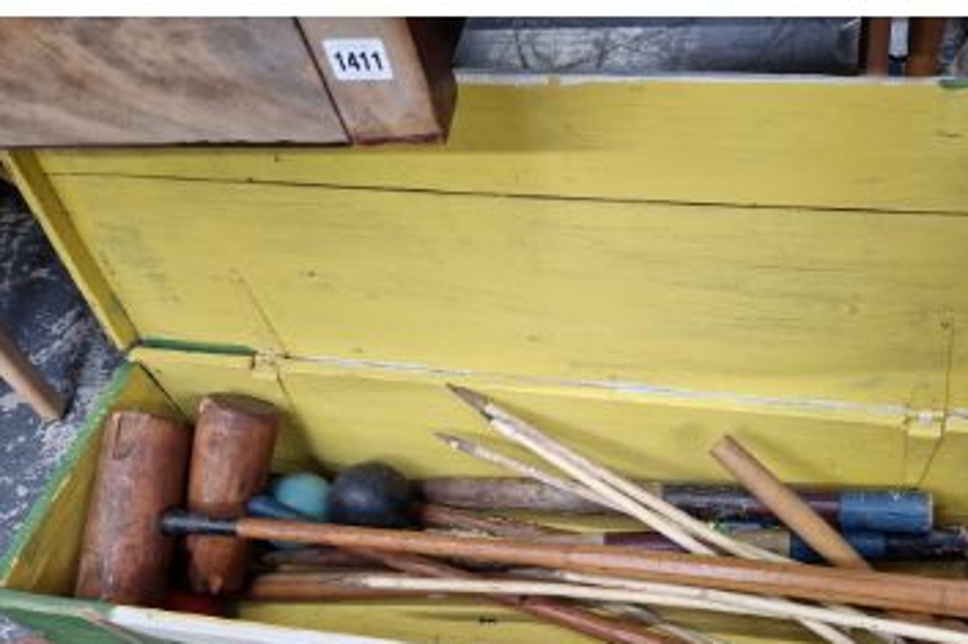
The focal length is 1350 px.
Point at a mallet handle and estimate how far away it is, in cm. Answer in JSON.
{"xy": [673, 571], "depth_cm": 120.2}
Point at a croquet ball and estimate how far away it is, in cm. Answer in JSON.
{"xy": [371, 497], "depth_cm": 134.3}
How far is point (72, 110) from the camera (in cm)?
88.1
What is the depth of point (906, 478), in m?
1.317
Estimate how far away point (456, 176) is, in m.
1.086
